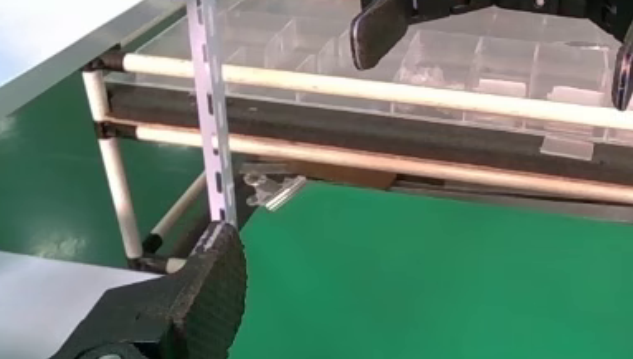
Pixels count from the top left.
In the real scene, the spot at pixel (x=152, y=123) and the spot at pixel (x=622, y=321) are separated by 774 mm, point to point.
Between the spot at pixel (x=286, y=146) and the spot at pixel (x=5, y=310), the distance is 412 mm.
The vector from the spot at pixel (x=5, y=159) to the spot at pixel (x=442, y=278) has a length of 2192 mm.
Of the spot at pixel (x=286, y=146) and the spot at pixel (x=622, y=321), the one in front from the camera's view is the spot at pixel (x=622, y=321).
